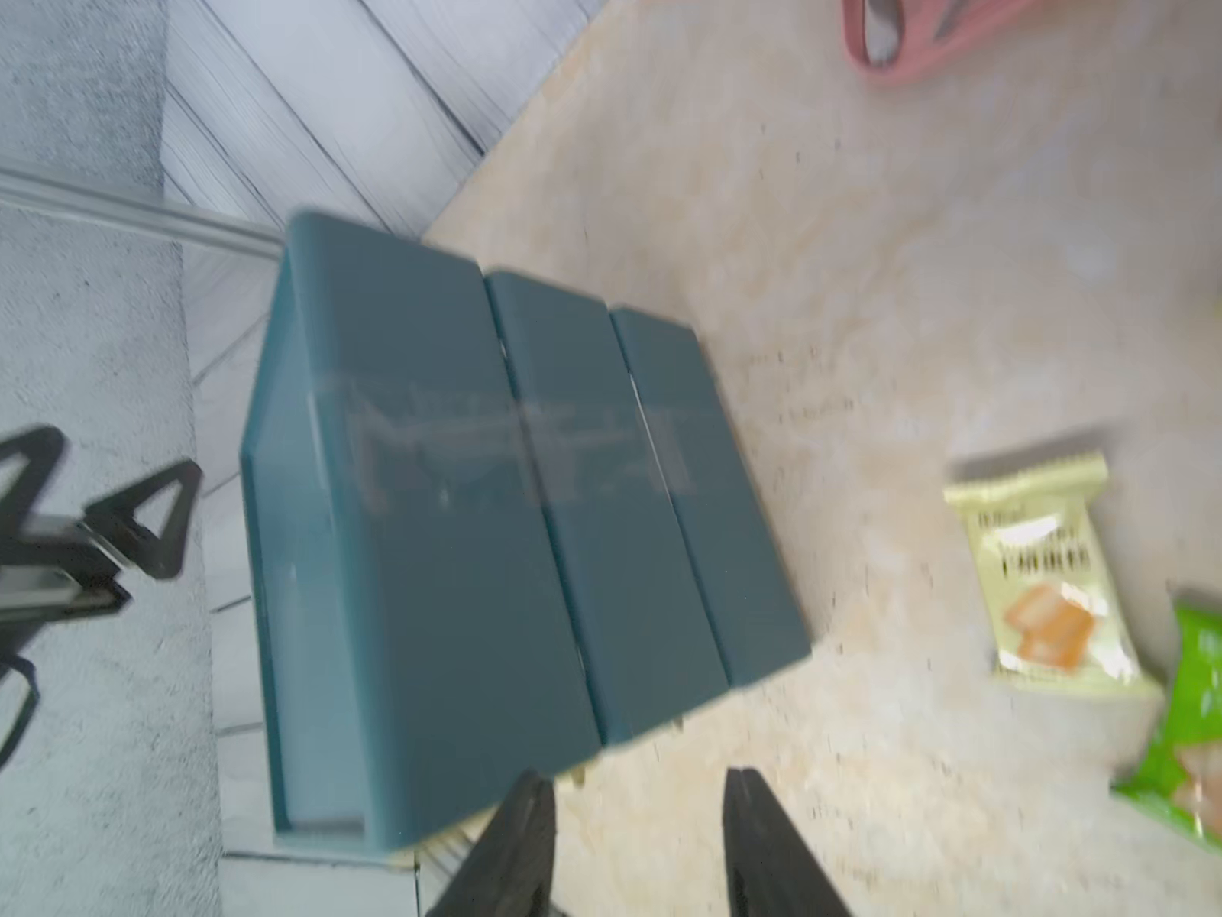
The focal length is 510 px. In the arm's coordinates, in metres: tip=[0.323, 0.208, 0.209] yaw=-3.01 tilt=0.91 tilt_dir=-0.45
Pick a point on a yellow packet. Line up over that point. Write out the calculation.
Yellow packet: at (1061, 635)
Going straight down, the gripper lands at: (979, 598)
Offset right in the picture ~ 0.030 m
Offset up in the picture ~ -0.006 m
Picture right, in the arm's axes = (cos(yaw), sin(yaw)) = (cos(-3.01), sin(-3.01)) = (-0.991, -0.131)
Picture up, in the arm's axes = (-sin(yaw), cos(yaw)) = (0.131, -0.991)
Move = offset right * picture right + offset up * picture up = 0.030 * (-0.991, -0.131) + (-0.006) * (0.131, -0.991) = (-0.031, 0.002) m
New position = tip + move = (0.323, 0.208) + (-0.031, 0.002) = (0.292, 0.210) m
Distance to move = sqrt((-0.031)**2 + 0.002**2) = 0.031 m
Lined up before the move (within 0.02 m)? 0.031 >= 0.02, so no
